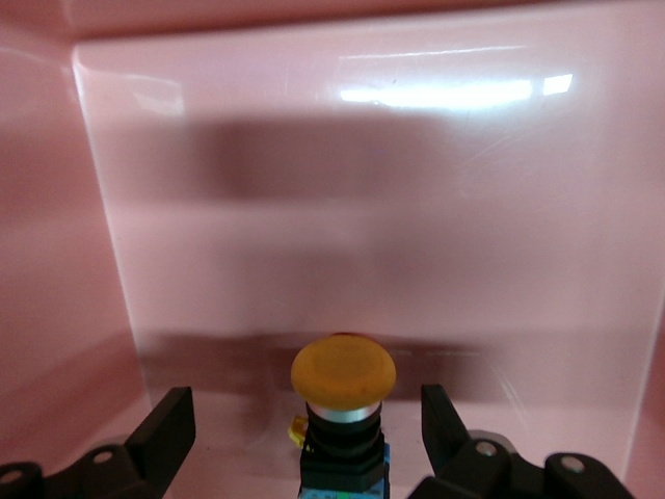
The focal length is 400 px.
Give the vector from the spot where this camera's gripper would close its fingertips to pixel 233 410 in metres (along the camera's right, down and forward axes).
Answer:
(-0.037, 0.015, 0.024)

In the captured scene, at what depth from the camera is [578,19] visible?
0.125m

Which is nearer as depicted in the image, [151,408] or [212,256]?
[212,256]

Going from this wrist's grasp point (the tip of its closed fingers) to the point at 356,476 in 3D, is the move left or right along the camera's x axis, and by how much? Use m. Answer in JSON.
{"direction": "right", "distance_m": 0.019}

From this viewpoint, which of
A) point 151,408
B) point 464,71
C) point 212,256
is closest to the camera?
point 464,71

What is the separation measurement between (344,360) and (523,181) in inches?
3.67

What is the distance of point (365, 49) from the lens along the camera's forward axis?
0.440 ft

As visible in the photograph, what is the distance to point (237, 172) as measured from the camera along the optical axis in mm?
153

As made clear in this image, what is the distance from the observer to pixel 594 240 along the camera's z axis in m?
0.146

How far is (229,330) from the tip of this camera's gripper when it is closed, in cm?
4.5

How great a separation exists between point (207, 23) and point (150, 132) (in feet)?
0.152

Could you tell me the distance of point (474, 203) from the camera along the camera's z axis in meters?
0.146

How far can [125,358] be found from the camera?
0.588 ft

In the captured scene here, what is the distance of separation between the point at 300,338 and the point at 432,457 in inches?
2.71

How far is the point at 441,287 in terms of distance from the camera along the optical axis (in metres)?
0.158

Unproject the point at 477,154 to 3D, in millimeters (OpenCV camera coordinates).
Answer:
(50, -34, 141)

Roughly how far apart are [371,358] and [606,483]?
8.2 cm

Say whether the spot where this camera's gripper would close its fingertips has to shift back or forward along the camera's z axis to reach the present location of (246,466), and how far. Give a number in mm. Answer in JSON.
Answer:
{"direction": "forward", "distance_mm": 34}

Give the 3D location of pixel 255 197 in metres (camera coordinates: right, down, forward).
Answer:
(-0.031, -0.021, 0.155)

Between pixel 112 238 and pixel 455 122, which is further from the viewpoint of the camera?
pixel 112 238

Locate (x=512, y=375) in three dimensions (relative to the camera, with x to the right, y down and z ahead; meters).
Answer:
(0.074, 0.052, 0.166)

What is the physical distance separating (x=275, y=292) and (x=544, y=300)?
10.6cm

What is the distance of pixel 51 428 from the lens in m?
0.148

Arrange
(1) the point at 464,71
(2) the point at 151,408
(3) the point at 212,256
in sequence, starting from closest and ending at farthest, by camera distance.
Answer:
(1) the point at 464,71
(3) the point at 212,256
(2) the point at 151,408

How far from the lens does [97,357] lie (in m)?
0.167

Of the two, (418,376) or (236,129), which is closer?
(236,129)

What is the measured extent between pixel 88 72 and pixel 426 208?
0.134 meters
